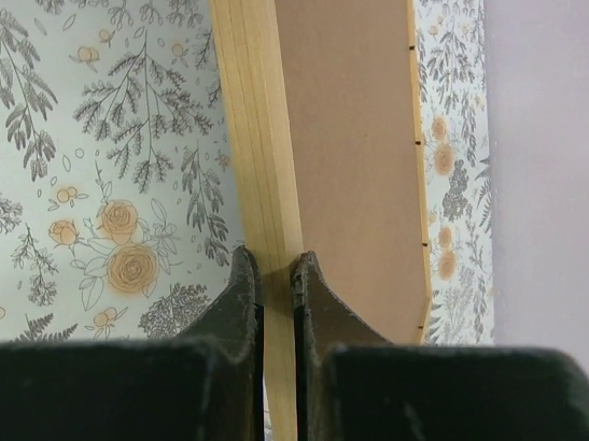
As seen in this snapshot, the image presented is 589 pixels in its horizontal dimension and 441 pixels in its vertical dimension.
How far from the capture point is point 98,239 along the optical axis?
1.011 feet

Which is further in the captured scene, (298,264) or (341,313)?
(298,264)

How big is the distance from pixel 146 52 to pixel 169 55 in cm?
1.8

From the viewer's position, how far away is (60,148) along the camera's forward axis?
0.286 meters

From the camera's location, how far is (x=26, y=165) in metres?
0.275

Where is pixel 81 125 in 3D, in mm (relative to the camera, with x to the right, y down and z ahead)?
(-150, -67, 292)

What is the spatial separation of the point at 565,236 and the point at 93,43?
2.004 feet

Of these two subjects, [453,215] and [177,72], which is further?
[453,215]

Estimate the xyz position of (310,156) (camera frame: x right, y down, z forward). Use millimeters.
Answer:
(7, -27, 176)

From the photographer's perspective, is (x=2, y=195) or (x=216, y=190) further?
(x=216, y=190)

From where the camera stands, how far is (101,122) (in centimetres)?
29.9

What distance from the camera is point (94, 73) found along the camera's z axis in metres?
0.292

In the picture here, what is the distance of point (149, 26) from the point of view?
31.2 cm

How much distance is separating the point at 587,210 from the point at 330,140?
51.0 centimetres

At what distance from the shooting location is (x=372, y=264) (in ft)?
0.869

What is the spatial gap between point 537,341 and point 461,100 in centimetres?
39.3

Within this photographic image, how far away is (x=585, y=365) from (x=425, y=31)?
20.55 inches

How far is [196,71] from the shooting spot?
337mm

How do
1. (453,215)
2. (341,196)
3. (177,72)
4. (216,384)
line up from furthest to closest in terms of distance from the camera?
1. (453,215)
2. (177,72)
3. (341,196)
4. (216,384)

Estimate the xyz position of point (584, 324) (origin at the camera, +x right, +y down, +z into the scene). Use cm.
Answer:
(40.9, 14.7, 59.9)

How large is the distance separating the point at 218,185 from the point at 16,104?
155 millimetres

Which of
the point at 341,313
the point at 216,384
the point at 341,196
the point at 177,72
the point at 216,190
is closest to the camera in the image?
the point at 216,384

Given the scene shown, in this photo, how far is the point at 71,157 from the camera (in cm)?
29.0
